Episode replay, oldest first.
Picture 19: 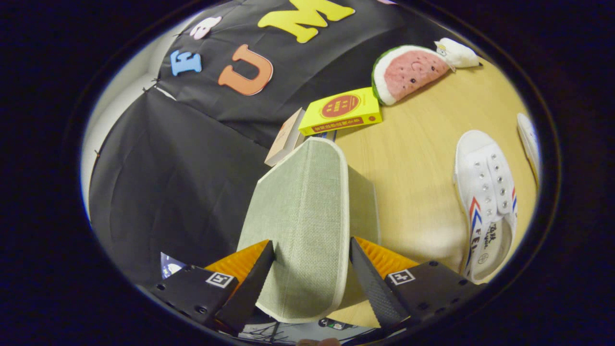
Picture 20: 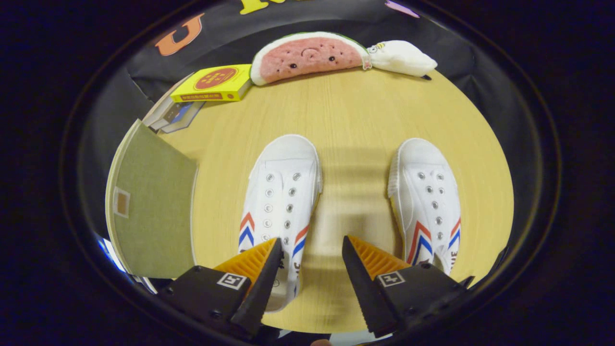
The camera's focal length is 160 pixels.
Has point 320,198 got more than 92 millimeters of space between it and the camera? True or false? true
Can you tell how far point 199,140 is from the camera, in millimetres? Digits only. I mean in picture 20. 295
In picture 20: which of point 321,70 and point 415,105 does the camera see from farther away point 321,70
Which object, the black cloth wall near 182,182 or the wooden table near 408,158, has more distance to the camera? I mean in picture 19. black cloth wall
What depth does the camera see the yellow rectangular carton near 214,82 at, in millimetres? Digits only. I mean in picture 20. 284
